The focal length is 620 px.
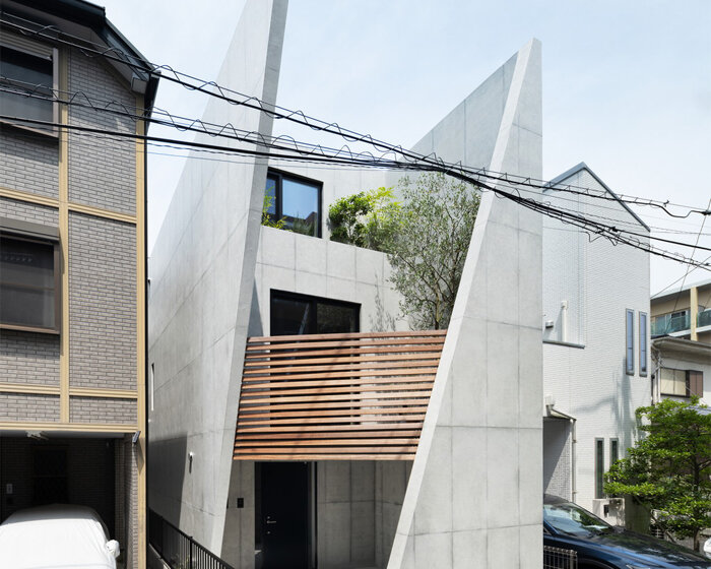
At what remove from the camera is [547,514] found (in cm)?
1191

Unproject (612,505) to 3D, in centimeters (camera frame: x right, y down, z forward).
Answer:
(668, 573, 1617)

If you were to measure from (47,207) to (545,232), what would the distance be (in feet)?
42.4

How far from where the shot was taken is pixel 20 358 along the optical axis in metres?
9.16

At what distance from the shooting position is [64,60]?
10.1 meters

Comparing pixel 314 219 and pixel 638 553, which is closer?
pixel 638 553

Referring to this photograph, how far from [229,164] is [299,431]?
467 centimetres

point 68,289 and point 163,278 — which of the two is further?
point 163,278

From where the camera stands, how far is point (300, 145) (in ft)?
26.5

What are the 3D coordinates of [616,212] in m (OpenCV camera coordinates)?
(7.53, -2.07, 18.02)

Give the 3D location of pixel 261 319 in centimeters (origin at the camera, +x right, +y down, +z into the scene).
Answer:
(-177, 66, 1172)

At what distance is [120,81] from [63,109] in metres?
1.14

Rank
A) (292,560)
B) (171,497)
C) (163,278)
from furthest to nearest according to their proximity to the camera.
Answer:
(163,278) > (171,497) > (292,560)

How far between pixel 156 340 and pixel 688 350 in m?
17.4

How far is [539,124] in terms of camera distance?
33.5 ft

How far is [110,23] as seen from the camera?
10.2m

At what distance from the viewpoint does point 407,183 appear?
42.1 ft

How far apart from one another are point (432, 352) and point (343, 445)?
1919 millimetres

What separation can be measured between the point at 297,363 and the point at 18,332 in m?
4.12

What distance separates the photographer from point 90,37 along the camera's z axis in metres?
10.3

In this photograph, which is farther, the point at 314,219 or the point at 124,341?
the point at 314,219

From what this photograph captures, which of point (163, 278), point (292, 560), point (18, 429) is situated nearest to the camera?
point (18, 429)

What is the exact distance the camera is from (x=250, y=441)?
9602 millimetres
